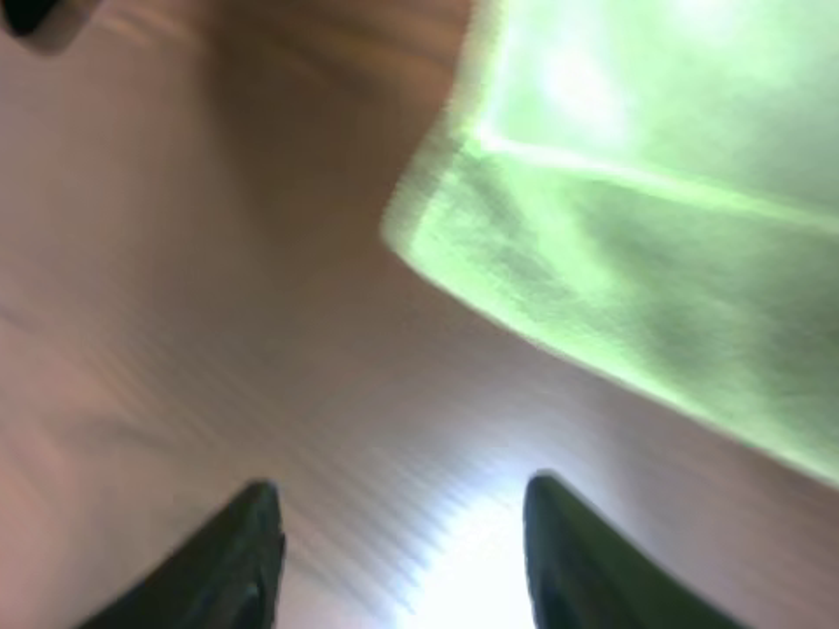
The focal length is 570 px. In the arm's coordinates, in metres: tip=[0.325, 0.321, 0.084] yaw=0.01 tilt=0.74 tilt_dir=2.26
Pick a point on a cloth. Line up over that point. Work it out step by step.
Cloth: at (679, 189)
Where the gripper would land: (544, 457)
Error right in the image ~ 0.042 m
Error up in the image ~ 0.074 m
Image right, in the arm's axes = (cos(yaw), sin(yaw)) = (cos(0.01), sin(0.01)) = (1.000, 0.010)
Image up, in the arm's axes = (-sin(yaw), cos(yaw)) = (-0.010, 1.000)
Move = error right * image right + error up * image up = 0.042 * (1.000, 0.010) + 0.074 * (-0.010, 1.000) = (0.041, 0.074) m
Target = tip + move = (0.325, 0.321) + (0.041, 0.074) = (0.366, 0.395) m
Length of the move = sqrt(0.041**2 + 0.074**2) = 0.085 m
Lined up already (within 0.02 m)? 0.085 >= 0.02, so no
